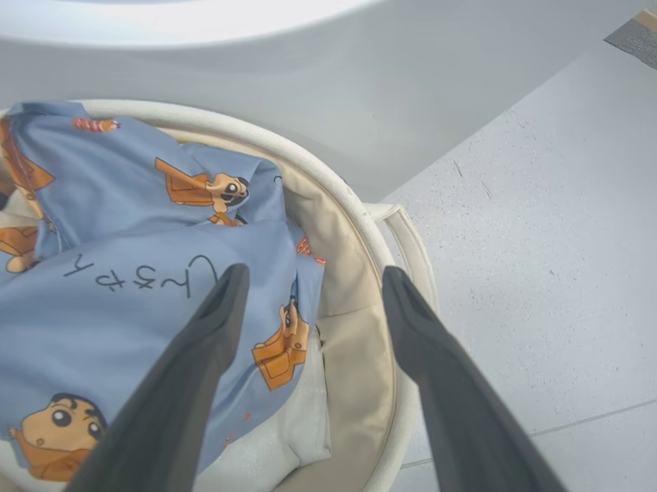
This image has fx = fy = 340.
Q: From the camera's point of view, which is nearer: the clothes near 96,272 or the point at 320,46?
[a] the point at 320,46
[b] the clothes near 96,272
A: [b]
